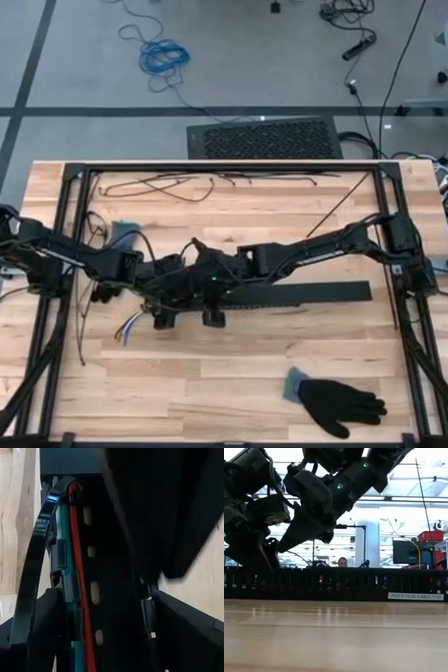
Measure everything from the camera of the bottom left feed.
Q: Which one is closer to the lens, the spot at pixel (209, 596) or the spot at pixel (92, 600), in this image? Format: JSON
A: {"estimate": "spot at pixel (92, 600)"}
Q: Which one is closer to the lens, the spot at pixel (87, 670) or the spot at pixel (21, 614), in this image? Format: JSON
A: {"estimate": "spot at pixel (21, 614)"}
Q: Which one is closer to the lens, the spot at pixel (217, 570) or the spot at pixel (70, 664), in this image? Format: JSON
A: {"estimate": "spot at pixel (70, 664)"}
